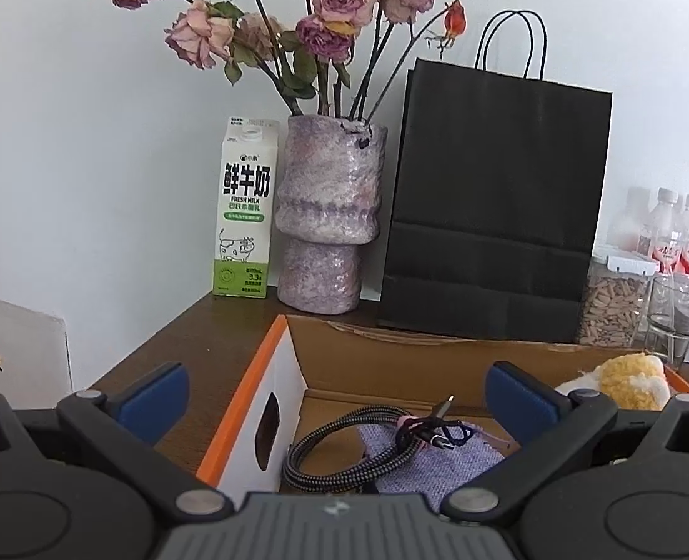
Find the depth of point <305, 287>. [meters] 0.585 meters
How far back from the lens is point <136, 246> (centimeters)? 71.5 centimeters
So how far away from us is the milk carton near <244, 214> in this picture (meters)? 0.581 meters
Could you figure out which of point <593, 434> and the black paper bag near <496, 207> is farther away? The black paper bag near <496, 207>
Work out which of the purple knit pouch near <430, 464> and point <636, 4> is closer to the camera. The purple knit pouch near <430, 464>
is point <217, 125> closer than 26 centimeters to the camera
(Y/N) N
